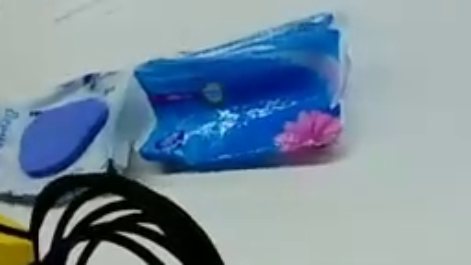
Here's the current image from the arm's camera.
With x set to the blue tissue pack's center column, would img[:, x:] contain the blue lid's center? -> No.
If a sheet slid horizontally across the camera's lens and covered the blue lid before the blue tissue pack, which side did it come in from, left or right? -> Left.
